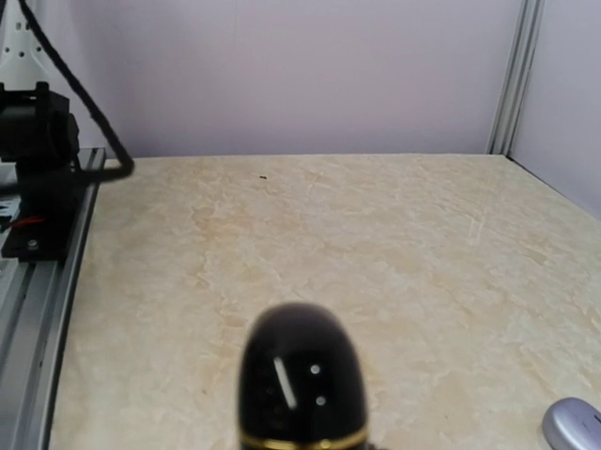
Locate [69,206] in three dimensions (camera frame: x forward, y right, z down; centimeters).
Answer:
(51.3, -25.7, -2.1)

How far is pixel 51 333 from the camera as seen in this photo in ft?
1.195

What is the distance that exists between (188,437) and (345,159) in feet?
1.793

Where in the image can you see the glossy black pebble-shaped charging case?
[300, 375]

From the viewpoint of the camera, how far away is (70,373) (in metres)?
0.331

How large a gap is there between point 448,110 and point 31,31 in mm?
702

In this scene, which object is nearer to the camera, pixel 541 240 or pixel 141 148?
pixel 541 240

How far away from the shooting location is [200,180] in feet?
2.126

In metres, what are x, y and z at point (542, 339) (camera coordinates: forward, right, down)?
(0.410, 0.229, 0.107)

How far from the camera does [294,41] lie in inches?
28.49

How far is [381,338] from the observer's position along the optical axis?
0.399 meters

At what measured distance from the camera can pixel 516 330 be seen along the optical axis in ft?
1.373

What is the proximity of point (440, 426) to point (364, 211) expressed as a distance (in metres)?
0.329

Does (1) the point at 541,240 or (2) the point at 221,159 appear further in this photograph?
(2) the point at 221,159

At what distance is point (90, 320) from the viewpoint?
38.4cm

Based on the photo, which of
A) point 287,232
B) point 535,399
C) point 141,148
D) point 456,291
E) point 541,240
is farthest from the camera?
point 141,148

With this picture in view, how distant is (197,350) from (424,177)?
487 mm

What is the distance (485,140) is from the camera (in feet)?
3.003
